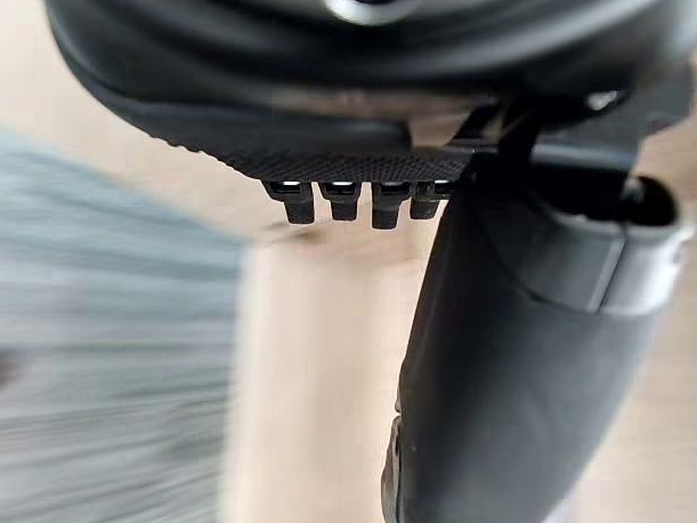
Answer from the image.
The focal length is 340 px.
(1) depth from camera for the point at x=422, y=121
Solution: ~2.0 in.
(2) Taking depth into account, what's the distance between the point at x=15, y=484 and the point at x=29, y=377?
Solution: ~5.7 in.
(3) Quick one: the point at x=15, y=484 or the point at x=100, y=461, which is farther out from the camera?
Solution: The point at x=100, y=461.
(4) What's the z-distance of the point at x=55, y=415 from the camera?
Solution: ~19.5 in.
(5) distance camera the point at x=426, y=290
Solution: ~2.4 in.
